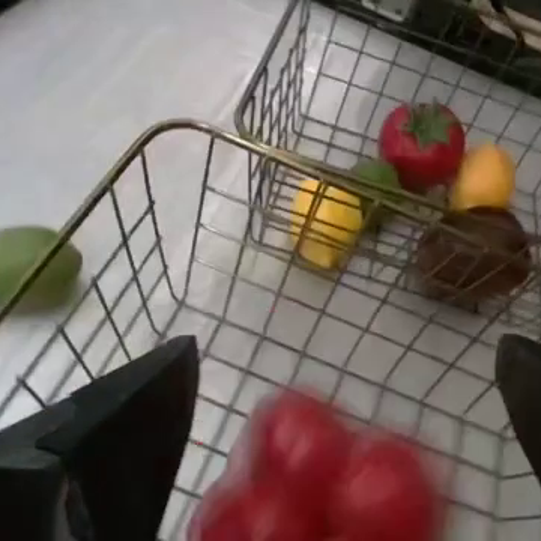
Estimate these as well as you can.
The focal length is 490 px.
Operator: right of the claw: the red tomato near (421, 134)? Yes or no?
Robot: yes
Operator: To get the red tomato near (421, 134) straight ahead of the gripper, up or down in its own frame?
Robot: up
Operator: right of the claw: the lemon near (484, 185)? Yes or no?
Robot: yes
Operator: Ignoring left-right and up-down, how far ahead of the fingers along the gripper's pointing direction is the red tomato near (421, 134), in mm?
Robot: 266mm
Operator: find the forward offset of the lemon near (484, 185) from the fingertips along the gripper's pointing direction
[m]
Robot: 0.260m
